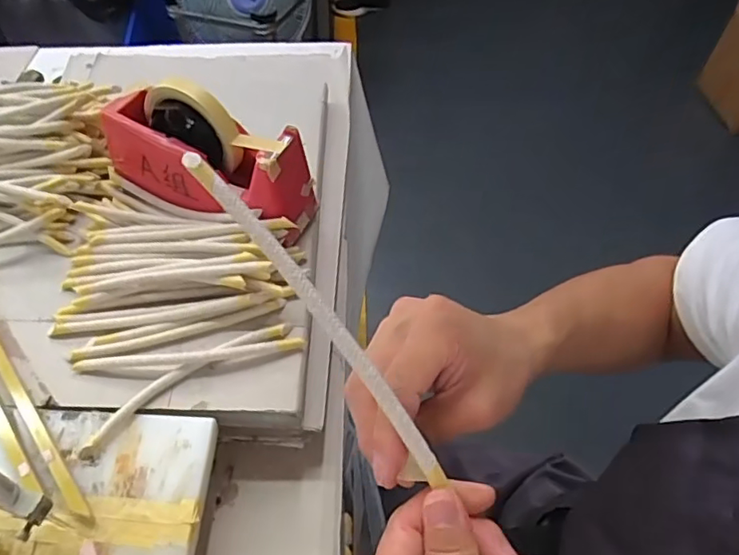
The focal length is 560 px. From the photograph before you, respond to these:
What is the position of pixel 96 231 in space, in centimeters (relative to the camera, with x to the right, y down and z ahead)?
(-25.8, -4.3, 50.2)

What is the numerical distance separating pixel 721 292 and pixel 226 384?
0.348m

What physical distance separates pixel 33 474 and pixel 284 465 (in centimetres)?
19.0

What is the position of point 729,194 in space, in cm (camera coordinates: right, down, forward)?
(121.4, -27.7, 204.6)

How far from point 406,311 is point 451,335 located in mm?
35

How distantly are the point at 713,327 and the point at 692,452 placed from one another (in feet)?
0.344

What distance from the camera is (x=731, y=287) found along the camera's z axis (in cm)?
36.3

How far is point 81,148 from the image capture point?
0.534 meters

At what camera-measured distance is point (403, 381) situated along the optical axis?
27.1 cm

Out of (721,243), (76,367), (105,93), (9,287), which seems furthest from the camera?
(105,93)

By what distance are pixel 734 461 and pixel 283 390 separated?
0.933 ft

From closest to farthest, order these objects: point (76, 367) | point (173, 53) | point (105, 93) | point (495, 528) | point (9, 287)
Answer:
point (495, 528)
point (76, 367)
point (9, 287)
point (105, 93)
point (173, 53)

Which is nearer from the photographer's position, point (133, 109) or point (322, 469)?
point (322, 469)

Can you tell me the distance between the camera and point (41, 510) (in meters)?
0.323

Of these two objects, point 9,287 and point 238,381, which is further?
point 9,287

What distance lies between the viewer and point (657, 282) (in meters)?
0.426

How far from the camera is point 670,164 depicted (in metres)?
1.987

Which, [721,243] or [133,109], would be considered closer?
[721,243]

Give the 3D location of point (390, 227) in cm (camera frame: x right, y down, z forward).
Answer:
(7.0, -18.7, 213.5)

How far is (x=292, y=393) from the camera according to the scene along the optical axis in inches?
16.80

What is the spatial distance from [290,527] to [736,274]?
351 millimetres

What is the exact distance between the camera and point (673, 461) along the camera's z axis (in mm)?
309

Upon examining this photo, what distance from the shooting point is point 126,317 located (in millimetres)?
457
